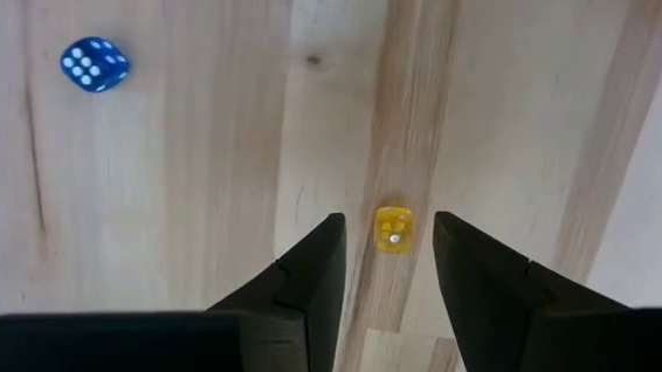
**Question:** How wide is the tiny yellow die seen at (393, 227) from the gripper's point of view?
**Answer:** Approx. 1.5 cm.

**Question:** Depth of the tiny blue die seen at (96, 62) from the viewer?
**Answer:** Approx. 12.4 cm.

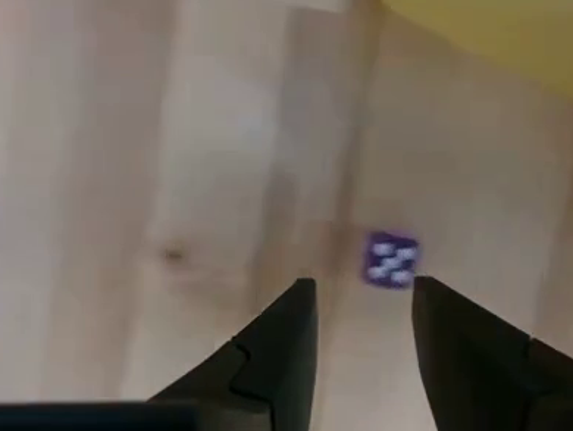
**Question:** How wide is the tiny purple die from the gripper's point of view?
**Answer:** Approx. 1.4 cm.

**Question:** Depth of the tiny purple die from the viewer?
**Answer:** Approx. 13.1 cm.

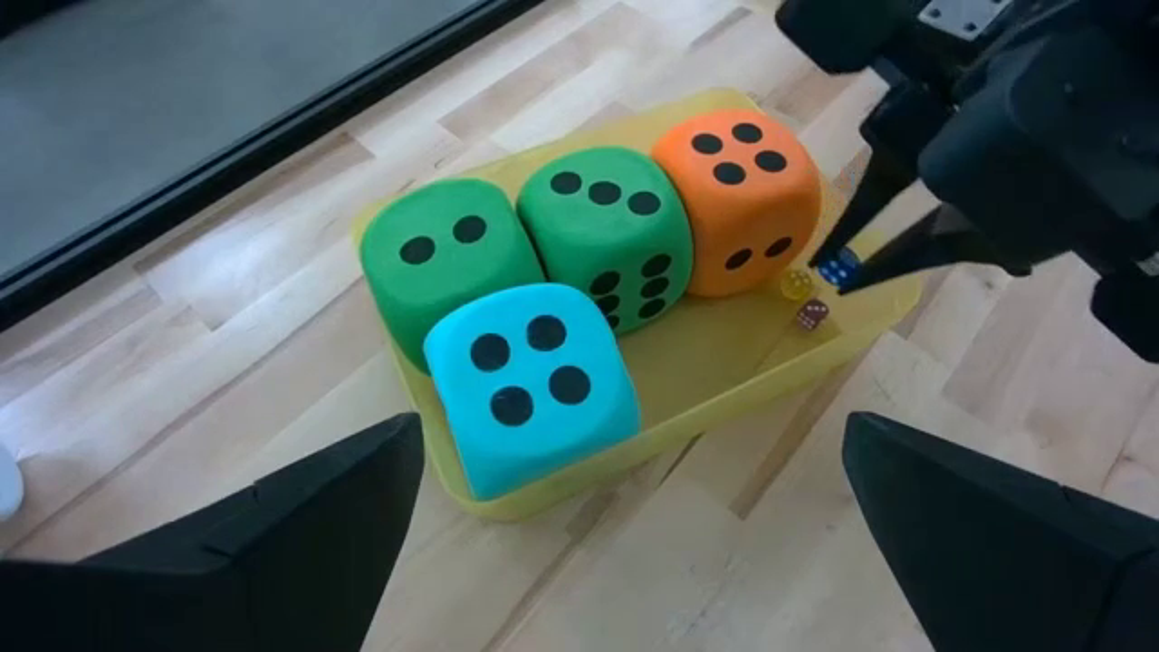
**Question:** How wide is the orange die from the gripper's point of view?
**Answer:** Approx. 7.4 cm.

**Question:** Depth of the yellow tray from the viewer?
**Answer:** Approx. 23.9 cm.

